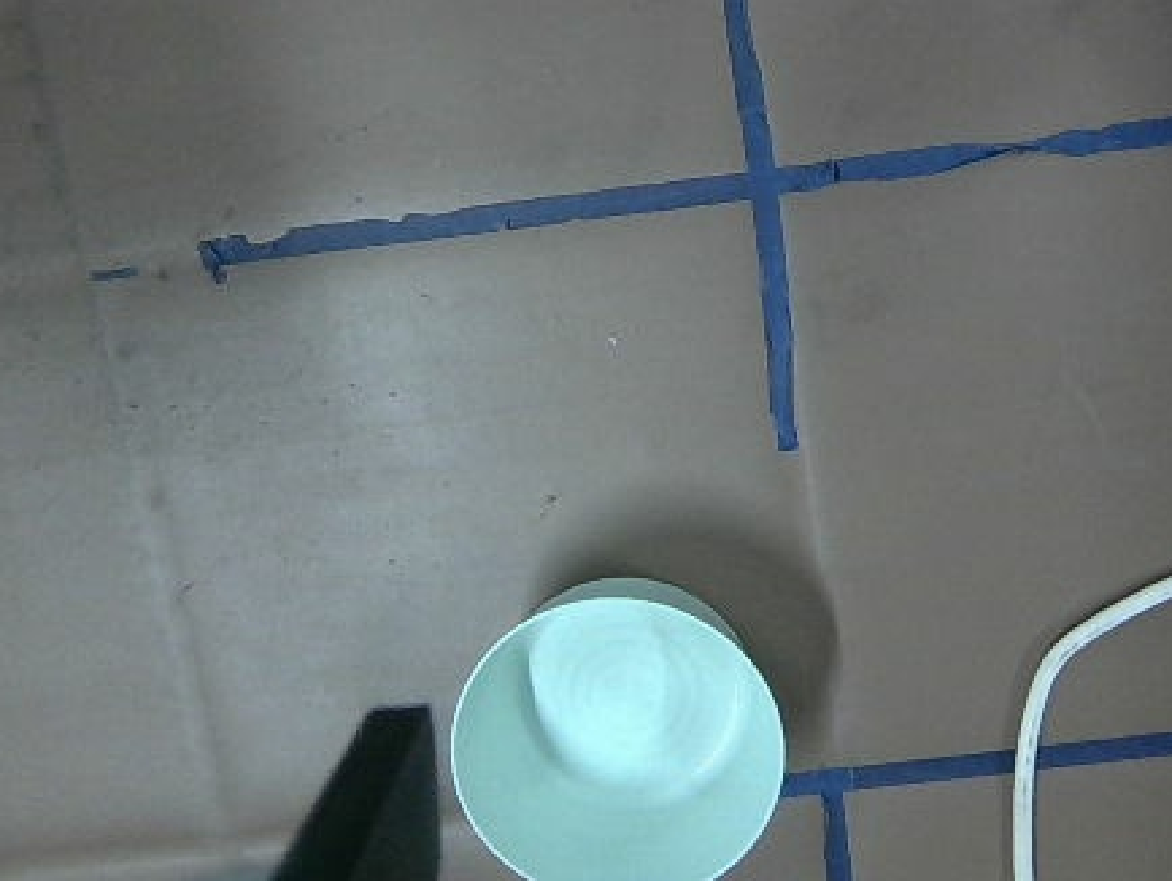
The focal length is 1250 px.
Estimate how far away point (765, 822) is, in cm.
45.2
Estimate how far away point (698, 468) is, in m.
0.471
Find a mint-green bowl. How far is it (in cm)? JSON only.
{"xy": [622, 739], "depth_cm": 48.9}
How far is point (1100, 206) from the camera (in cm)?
45.1
